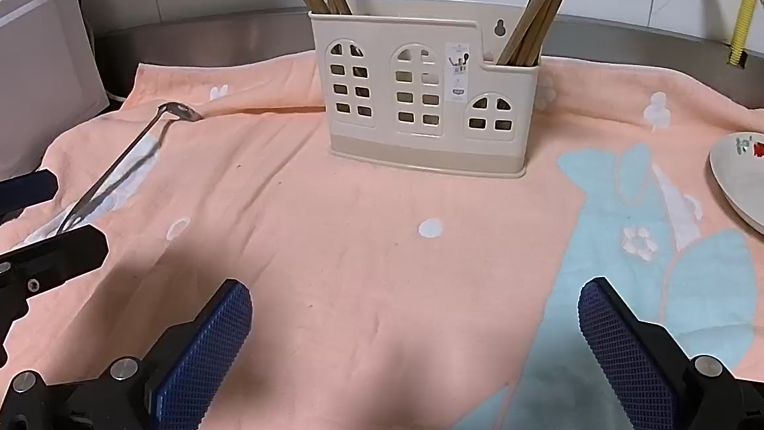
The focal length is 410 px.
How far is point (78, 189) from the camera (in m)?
0.35
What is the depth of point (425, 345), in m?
0.23
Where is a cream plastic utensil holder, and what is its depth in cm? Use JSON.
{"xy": [404, 92], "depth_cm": 33.8}
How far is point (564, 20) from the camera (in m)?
0.39
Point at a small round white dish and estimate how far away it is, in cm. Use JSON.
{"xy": [754, 164], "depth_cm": 33.9}
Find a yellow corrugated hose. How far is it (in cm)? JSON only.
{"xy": [743, 23], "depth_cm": 33.6}
